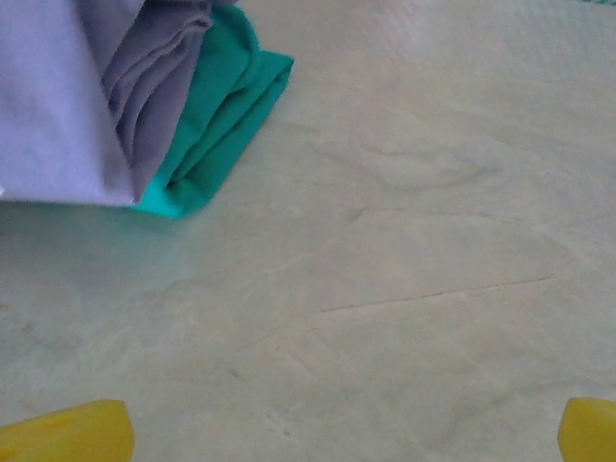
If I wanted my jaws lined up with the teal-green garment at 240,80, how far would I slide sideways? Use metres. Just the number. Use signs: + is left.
0.048
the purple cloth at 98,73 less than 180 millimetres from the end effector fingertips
Yes
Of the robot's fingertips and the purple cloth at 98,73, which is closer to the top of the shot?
The purple cloth at 98,73
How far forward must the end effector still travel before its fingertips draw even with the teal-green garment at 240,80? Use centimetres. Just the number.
14.8
